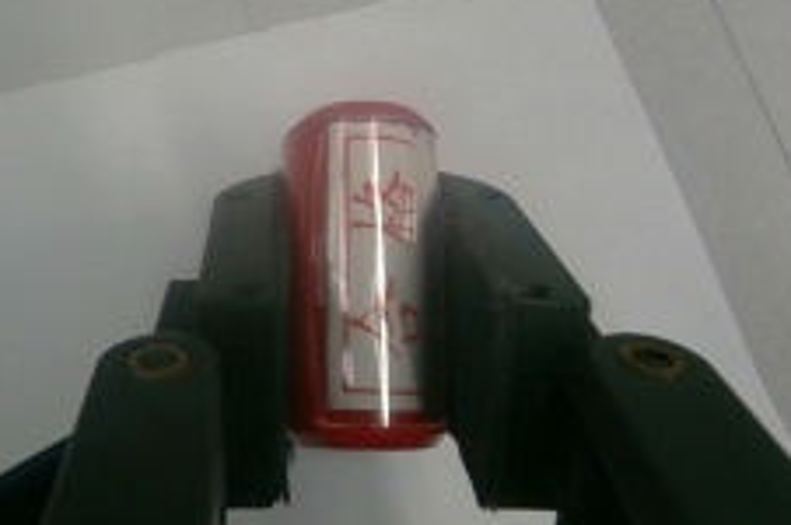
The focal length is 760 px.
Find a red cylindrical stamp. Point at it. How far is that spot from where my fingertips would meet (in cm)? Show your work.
Where the fingertips would meet: pixel (348, 257), depth ≈ 11.2 cm
Red cylindrical stamp: pixel (358, 148), depth ≈ 9.6 cm
Forward = object depth - fingertip depth = 9.6 - 11.2 = -1.6 cm
Right of the fingertips ≈ 0.0 cm
Down from the fingertips ≈ -1.5 cm
Distance = √(forward² + right² + down²) = √((-1.6)² + 0.0² + (-1.5)²) = 2.2 cm
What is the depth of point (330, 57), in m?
0.143
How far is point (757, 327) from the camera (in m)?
0.135
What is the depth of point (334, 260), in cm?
9.2
